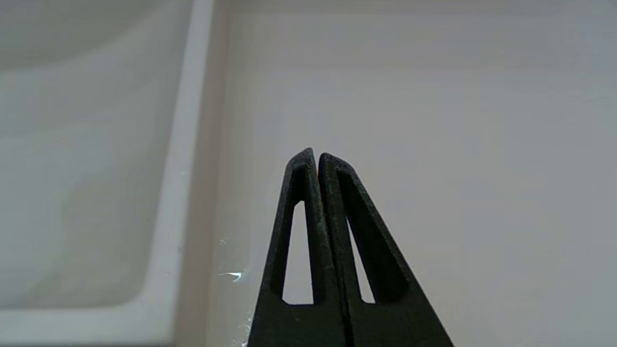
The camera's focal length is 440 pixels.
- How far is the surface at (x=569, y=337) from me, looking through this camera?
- 24.8 centimeters
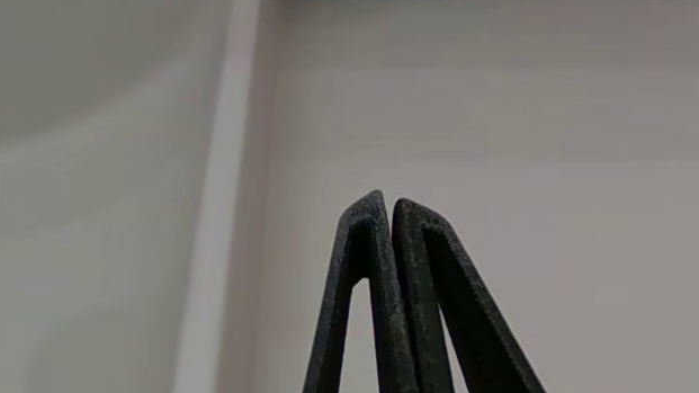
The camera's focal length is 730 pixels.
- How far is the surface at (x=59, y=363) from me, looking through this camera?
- 35.6 centimeters
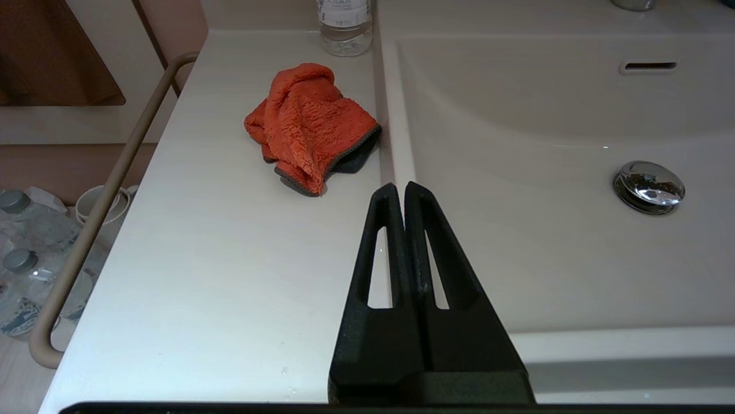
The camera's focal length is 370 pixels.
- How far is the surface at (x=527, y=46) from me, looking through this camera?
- 41.2 centimeters
